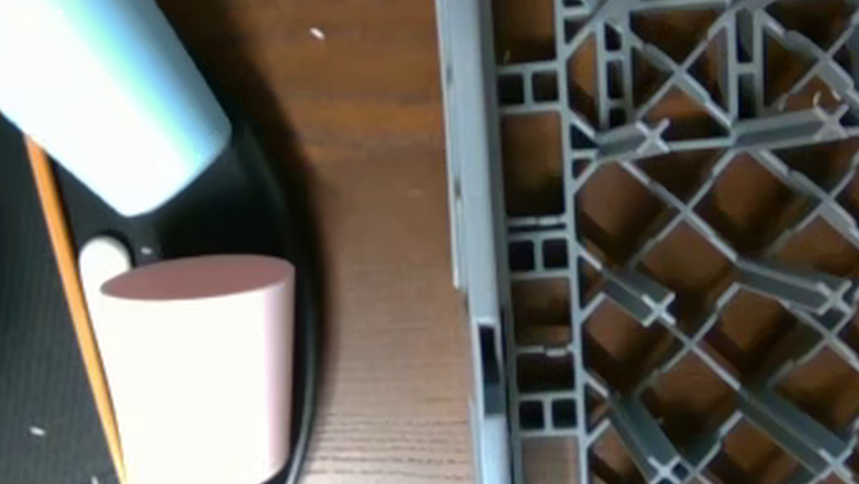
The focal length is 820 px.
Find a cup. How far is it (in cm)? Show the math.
Location: (74, 61)
Endpoints: (39, 142), (173, 31)
Apparent size = sqrt((173 - 39)**2 + (142 - 31)**2) = 174 px
Physical size ~ 6.6 cm
Distance from the camera = focal length * physical size / apparent size = 820 * 6.6 / 174 = 31.1 cm
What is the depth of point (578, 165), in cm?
32.9
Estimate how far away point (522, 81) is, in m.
0.326
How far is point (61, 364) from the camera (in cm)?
37.5
